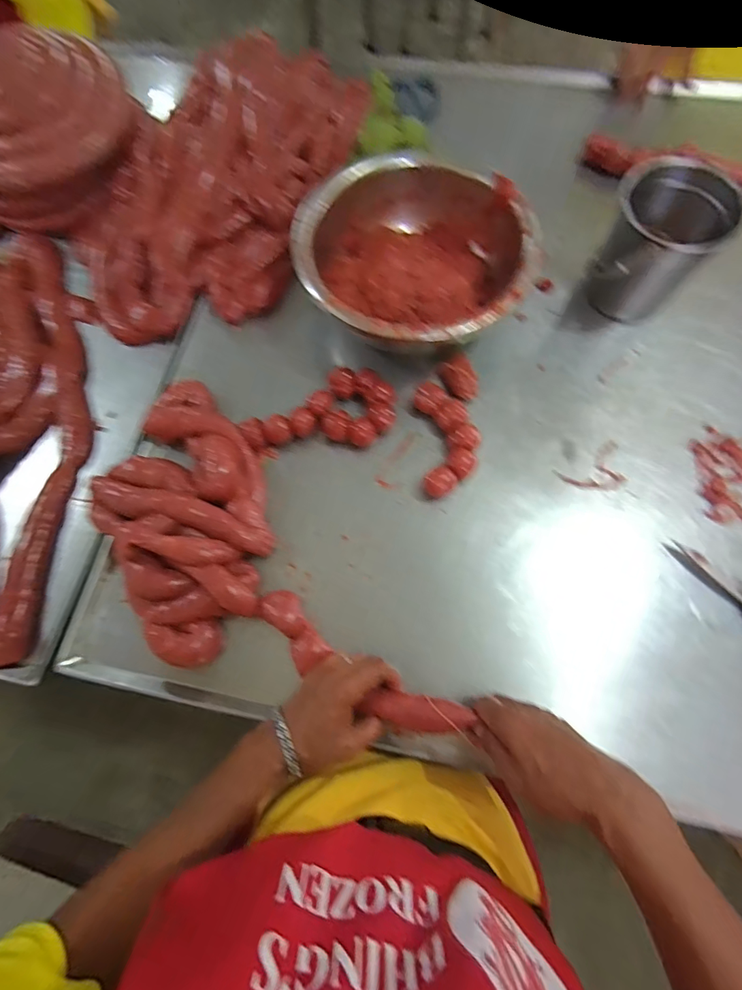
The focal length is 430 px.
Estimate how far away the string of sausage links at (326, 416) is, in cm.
52.9
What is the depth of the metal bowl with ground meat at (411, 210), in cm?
56.7
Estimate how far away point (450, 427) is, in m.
0.526
